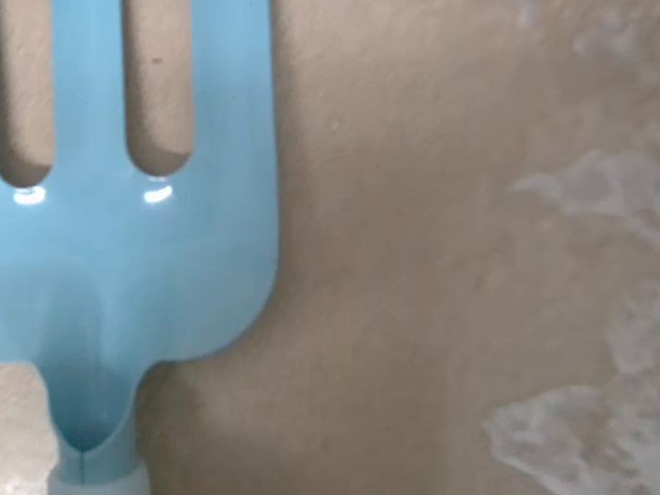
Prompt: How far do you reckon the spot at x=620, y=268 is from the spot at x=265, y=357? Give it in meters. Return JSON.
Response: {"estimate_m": 0.057}

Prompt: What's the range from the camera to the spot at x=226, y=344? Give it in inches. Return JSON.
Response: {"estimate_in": 4.3}

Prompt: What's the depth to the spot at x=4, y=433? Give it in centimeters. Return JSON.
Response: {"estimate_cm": 11.5}

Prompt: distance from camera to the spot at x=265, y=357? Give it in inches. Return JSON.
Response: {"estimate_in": 4.5}

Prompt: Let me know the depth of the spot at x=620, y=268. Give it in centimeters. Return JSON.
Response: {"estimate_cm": 11.3}

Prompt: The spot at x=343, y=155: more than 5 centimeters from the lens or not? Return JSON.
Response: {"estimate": true}

